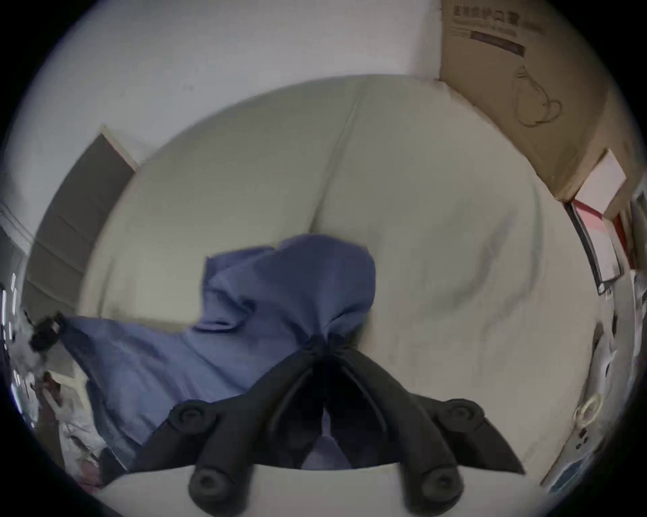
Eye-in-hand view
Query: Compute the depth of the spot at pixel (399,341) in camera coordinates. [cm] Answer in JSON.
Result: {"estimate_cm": 11.7}
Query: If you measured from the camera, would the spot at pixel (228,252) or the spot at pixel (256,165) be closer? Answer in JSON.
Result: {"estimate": "spot at pixel (228,252)"}
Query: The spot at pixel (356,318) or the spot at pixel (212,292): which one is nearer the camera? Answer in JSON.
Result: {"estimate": "spot at pixel (356,318)"}
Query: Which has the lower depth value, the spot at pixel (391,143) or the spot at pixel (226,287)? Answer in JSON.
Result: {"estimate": "spot at pixel (226,287)"}
